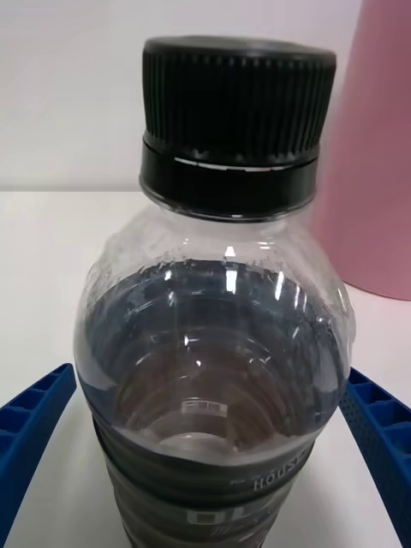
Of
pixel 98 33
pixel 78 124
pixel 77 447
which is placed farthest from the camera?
pixel 78 124

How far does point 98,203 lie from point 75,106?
0.114 metres

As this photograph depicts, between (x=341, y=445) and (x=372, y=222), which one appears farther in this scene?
(x=372, y=222)

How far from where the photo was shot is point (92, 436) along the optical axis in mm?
185

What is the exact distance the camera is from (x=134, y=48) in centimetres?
36.2

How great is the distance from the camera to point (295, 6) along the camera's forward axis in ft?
1.135

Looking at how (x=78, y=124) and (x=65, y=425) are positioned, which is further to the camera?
(x=78, y=124)

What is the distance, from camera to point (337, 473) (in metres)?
0.172

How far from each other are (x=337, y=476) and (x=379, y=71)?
252 mm

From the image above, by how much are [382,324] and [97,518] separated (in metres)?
0.236

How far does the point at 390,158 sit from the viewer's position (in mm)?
239

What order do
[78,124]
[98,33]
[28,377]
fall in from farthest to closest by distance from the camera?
[78,124] → [98,33] → [28,377]

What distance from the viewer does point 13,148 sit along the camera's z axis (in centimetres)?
41.9

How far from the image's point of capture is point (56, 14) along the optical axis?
1.128 ft

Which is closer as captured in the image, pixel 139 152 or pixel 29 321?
pixel 29 321

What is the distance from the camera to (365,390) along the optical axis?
0.449 feet

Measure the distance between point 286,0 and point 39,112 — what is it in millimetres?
299

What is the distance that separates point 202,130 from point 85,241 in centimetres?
30.8

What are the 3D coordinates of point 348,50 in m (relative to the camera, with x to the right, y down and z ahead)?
(0.160, -0.251, 0.371)

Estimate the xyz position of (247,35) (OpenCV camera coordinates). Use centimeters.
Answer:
(4.6, -25.9, 35.9)

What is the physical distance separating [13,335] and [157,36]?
13.06 inches

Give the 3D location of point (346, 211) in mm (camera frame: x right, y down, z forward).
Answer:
(120, -54, 282)

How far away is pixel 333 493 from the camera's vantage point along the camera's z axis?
0.164 metres
